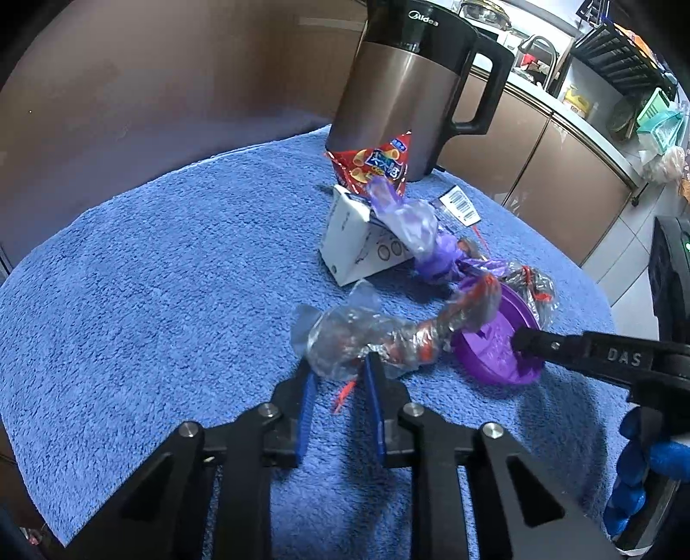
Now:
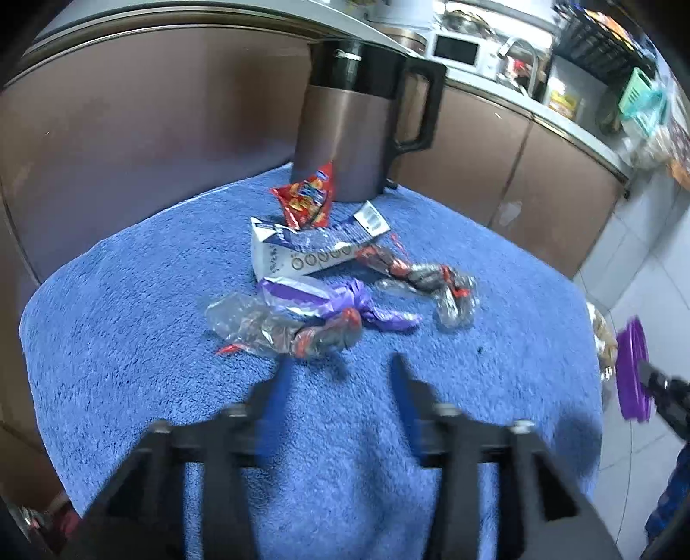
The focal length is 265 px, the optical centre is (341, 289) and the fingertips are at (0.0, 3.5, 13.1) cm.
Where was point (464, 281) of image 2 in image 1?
[545, 284]
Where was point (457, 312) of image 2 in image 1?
[538, 317]
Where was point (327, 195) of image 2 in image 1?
[403, 169]
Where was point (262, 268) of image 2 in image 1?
[349, 256]
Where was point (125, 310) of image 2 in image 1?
[129, 318]
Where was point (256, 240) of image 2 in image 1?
[354, 217]
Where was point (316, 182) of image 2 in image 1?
[393, 152]
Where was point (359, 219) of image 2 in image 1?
[447, 205]
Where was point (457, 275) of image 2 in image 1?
[538, 278]
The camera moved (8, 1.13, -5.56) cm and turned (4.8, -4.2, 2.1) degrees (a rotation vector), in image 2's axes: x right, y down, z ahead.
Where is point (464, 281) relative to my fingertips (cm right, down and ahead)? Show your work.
In image 1: (545, 284)
Lens distortion: too large to triangulate
Estimated depth ≈ 22.5 cm
Right of the camera ≈ 11.3 cm
Down from the camera ≈ -0.8 cm
From the fingertips = (right, down, depth) − fingertips = (11.3, -0.8, 22.5) − (0.0, 3.5, 13.1) = (11.3, -4.3, 9.4) cm
Between the fingers? no
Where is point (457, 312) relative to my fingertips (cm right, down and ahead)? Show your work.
In image 1: (538, 317)
Lens distortion: too large to triangulate
Estimated depth ≈ 22.1 cm
Right of the camera ≈ 10.4 cm
Down from the camera ≈ 2.0 cm
From the fingertips = (right, down, depth) − fingertips = (10.4, 2.0, 22.1) − (0.0, 3.5, 13.1) = (10.4, -1.5, 9.0) cm
Between the fingers? no
